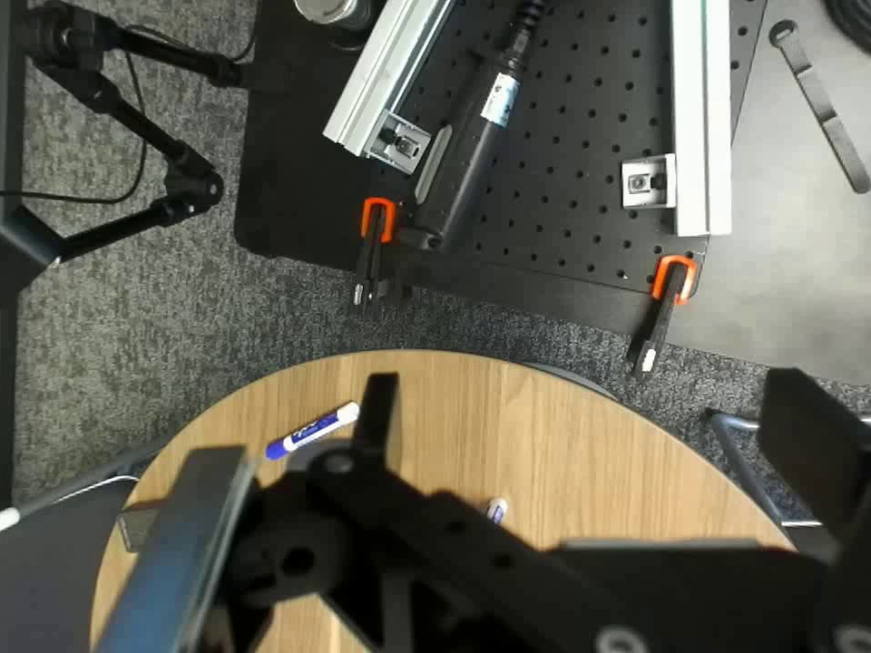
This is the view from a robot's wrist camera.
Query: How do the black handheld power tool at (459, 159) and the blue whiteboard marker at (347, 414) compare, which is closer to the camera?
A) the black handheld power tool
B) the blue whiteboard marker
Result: A
